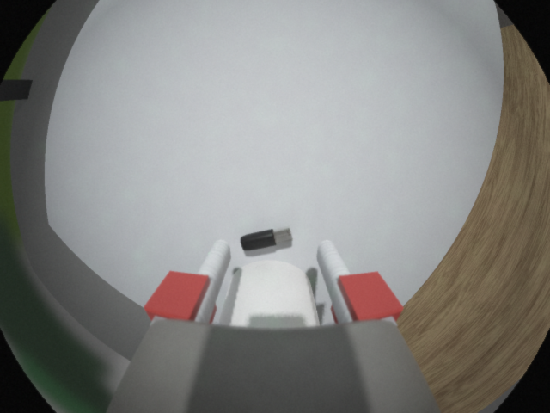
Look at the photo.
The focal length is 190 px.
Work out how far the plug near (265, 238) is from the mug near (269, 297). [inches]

About 1.9 inches

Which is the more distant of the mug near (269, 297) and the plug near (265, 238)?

The plug

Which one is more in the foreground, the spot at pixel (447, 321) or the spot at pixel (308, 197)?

The spot at pixel (308, 197)

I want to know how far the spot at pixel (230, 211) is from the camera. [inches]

About 6.3 inches

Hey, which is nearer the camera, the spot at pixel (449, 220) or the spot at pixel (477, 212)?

The spot at pixel (449, 220)

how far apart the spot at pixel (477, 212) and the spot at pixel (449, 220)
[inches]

About 13.8 inches

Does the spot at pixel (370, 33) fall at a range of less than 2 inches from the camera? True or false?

False

